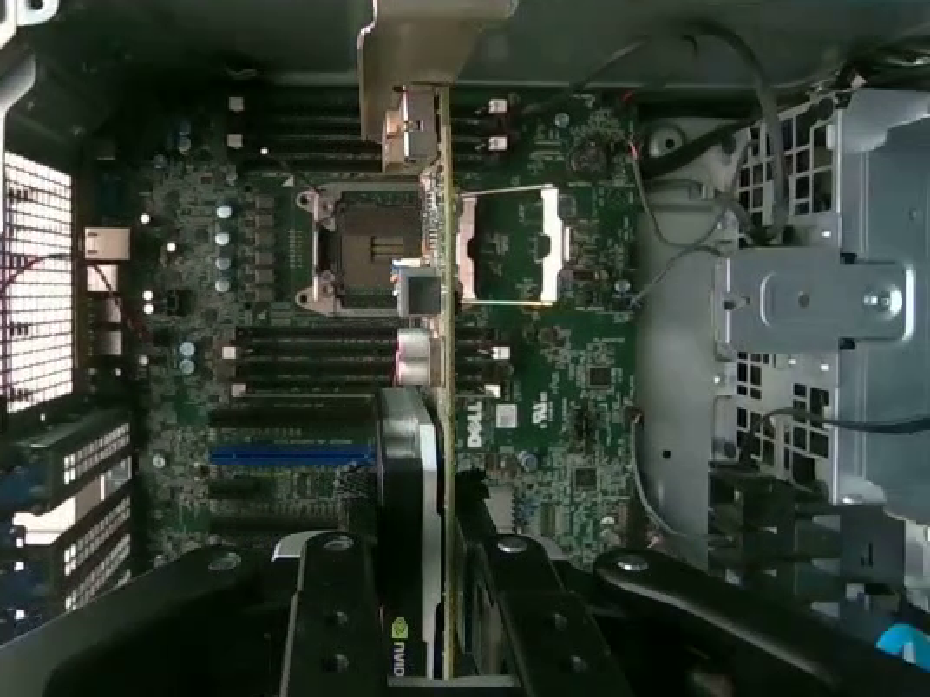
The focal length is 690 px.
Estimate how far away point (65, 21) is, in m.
0.267
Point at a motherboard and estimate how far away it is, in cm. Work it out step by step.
Position in the image: (276, 241)
Edge pixels: (132, 323), (631, 325)
Span in pixels = sqrt((631 - 132)^2 + (325 - 323)^2) = 499 px
True span ≈ 28.5 cm
Distance from the camera = focal length * true span / span in pixels = 690 * 28.5 / 499 = 39.4 cm
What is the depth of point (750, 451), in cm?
38.5
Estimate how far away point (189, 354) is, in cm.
38.1
